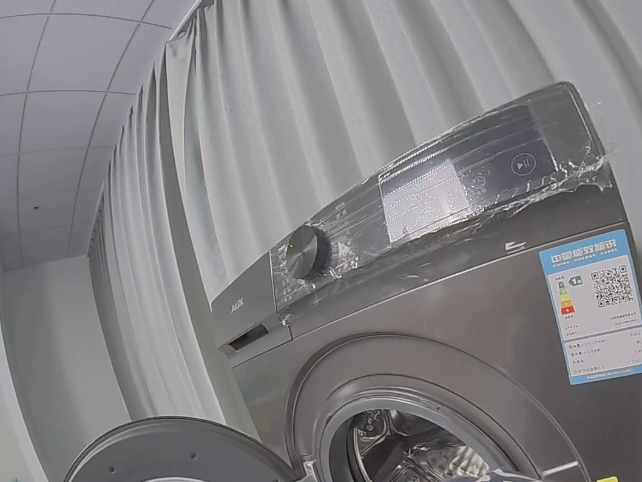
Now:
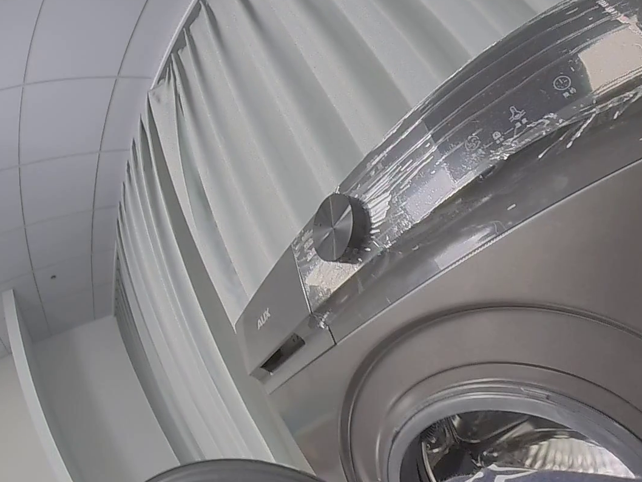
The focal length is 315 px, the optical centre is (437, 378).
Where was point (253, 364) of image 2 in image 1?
[222, 340]
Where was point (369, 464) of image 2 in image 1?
[307, 440]
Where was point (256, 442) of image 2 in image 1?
[211, 404]
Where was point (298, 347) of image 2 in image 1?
[262, 335]
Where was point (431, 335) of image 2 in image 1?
[364, 347]
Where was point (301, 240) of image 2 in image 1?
[277, 250]
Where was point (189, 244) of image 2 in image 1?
[177, 204]
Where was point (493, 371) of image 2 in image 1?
[404, 383]
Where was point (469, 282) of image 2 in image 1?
[394, 316]
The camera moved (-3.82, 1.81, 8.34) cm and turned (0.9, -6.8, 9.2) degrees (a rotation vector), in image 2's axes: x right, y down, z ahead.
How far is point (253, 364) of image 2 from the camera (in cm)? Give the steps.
Match in image 1: (222, 340)
Lens distortion: too large to triangulate
Depth ≈ 40.6 cm
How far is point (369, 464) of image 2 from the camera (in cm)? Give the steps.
Match in image 1: (307, 440)
Lens distortion: small
With the camera's turn undone = (307, 440) rotated by (-0.9, 6.8, -9.2) degrees = (360, 459)
Shift in x = 360 − 369 = -9 px, too small to triangulate
Depth ≈ 38.9 cm
